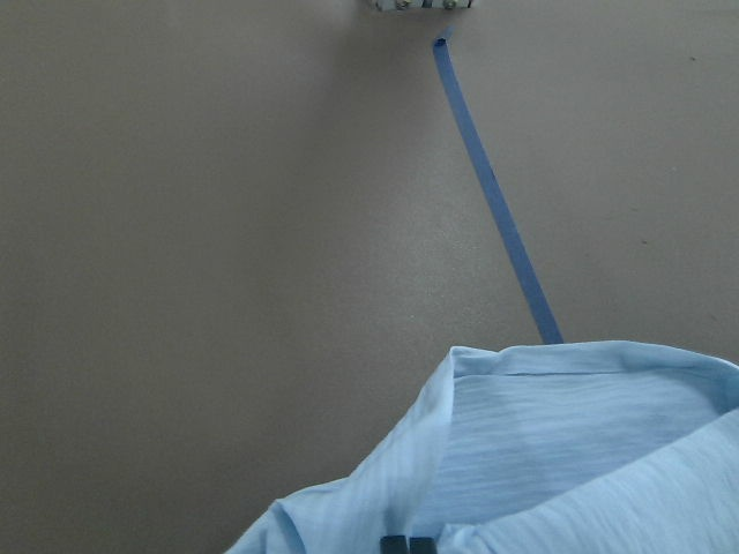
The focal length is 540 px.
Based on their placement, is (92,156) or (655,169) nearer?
(92,156)

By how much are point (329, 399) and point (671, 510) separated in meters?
0.138

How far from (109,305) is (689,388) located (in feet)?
0.870

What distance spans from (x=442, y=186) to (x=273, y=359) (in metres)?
0.131

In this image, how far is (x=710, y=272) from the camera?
0.947 ft

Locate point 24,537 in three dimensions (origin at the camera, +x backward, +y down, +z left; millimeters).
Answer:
(-190, 92, 123)

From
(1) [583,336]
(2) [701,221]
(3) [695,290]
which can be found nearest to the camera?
(1) [583,336]

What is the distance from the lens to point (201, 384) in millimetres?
224

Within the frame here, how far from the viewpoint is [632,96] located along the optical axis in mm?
347

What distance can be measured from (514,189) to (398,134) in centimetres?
7.2

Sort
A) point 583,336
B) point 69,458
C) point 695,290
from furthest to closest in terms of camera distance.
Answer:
1. point 695,290
2. point 583,336
3. point 69,458

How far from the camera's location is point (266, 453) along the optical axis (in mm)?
215

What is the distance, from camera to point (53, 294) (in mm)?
233

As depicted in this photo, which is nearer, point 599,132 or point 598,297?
point 598,297

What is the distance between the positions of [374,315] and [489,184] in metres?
0.105

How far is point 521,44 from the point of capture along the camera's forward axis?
35.5 cm

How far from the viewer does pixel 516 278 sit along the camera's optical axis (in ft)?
0.885

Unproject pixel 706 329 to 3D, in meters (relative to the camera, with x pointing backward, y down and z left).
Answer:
(-0.271, 0.025, -0.170)

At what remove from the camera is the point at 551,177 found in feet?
0.999

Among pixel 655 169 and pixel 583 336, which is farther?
pixel 655 169

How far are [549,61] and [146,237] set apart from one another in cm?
27.2

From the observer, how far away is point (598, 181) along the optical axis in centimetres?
30.8

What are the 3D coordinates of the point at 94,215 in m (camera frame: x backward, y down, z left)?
(-0.254, -0.031, 0.131)
